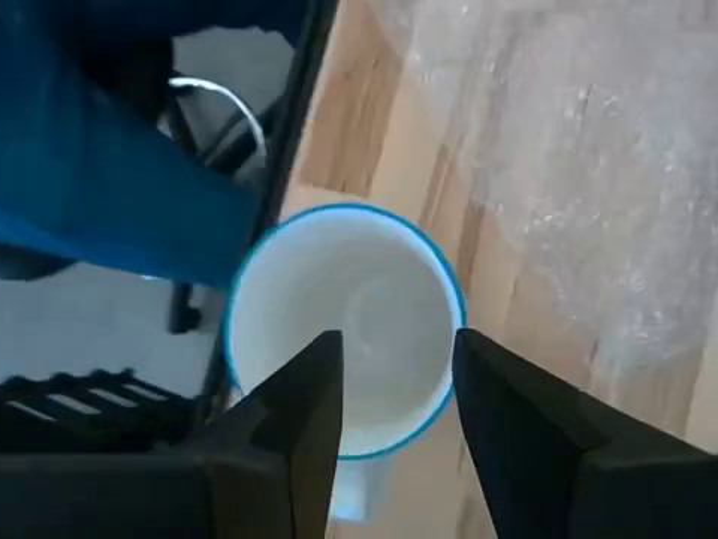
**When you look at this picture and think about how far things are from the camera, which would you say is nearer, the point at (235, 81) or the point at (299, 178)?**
point at (299, 178)

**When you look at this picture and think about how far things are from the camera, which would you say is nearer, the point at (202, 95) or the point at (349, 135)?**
point at (349, 135)

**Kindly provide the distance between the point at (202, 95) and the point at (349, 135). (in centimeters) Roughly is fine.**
109

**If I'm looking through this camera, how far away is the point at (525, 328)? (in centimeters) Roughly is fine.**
24

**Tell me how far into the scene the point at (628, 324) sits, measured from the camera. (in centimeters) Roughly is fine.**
23

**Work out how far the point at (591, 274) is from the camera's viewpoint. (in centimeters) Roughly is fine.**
24

